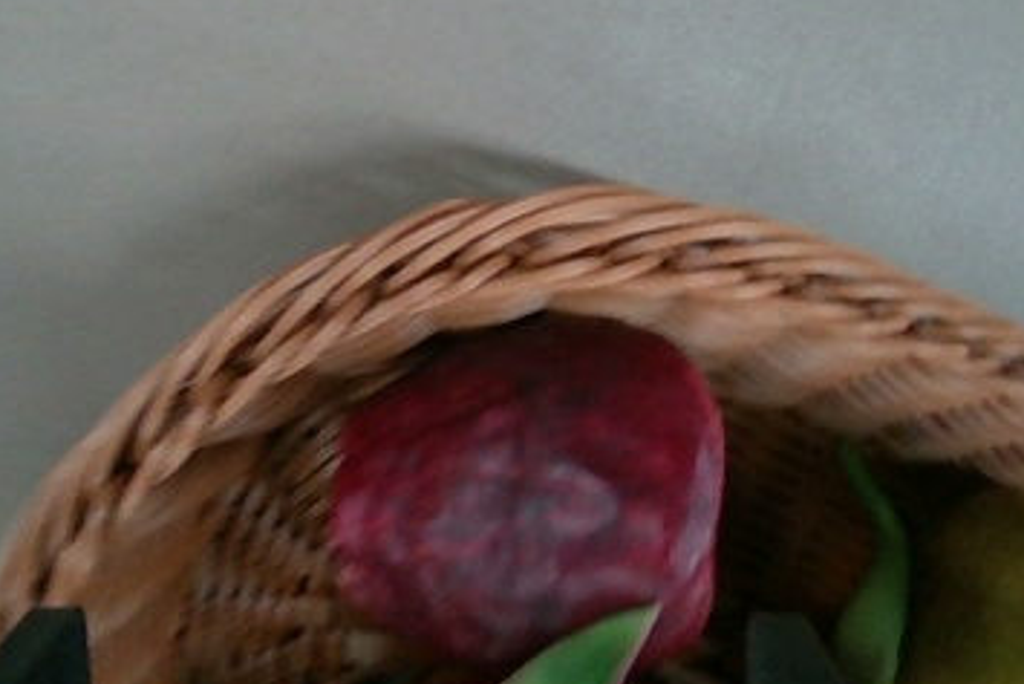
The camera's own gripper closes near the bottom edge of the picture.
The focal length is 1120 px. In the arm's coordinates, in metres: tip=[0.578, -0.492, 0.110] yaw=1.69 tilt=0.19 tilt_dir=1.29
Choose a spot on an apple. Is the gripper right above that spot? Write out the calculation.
Apple: pixel (535, 480)
Going straight down, the gripper lands at: (389, 546)
Gap right in the image ~ 0.026 m
Gap up in the image ~ 0.014 m
Image right, in the arm's axes = (cos(yaw), sin(yaw)) = (cos(1.69), sin(1.69)) = (-0.119, 0.993)
Image up, in the arm's axes = (-sin(yaw), cos(yaw)) = (-0.993, -0.119)
Move = gap right * image right + gap up * image up = 0.026 * (-0.119, 0.993) + 0.014 * (-0.993, -0.119) = (-0.017, 0.024) m
New position = tip + move = (0.578, -0.492) + (-0.017, 0.024) = (0.561, -0.468) m
Distance to move = sqrt((-0.017)**2 + 0.024**2) = 0.029 m
Lined up (within 0.02 m)? 0.029 >= 0.02, so no
